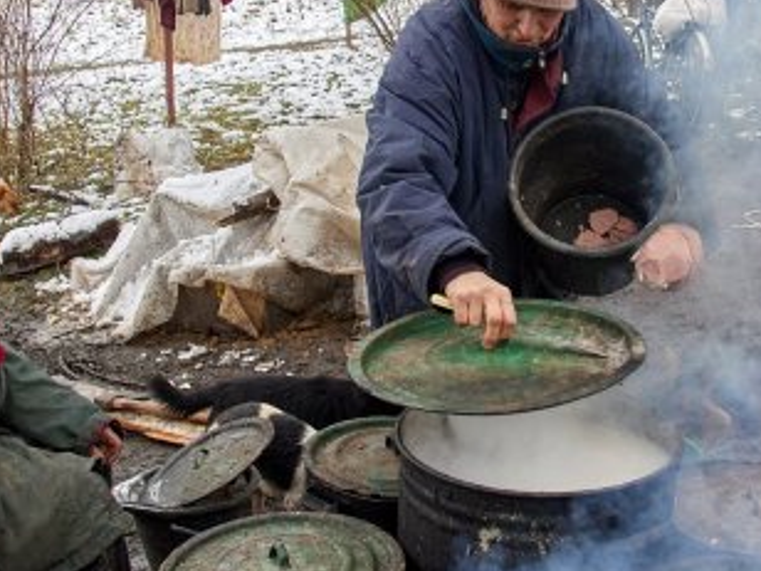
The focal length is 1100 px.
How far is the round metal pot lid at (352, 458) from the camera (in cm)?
346.6
